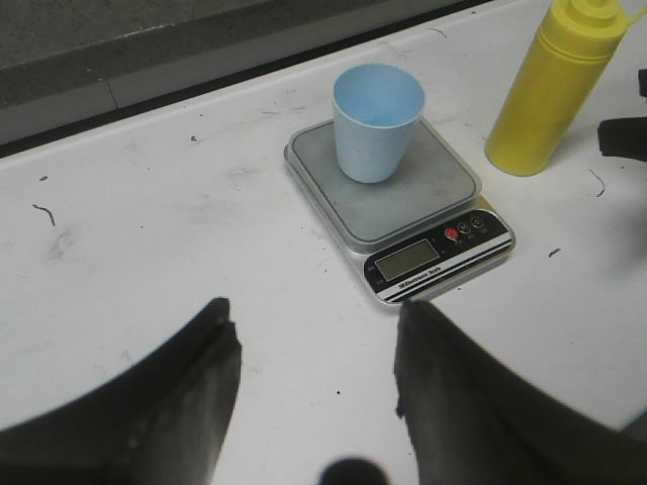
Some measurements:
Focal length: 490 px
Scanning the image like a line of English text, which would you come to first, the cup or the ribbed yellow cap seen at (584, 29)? the cup
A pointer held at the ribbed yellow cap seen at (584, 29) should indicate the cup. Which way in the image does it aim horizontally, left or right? left
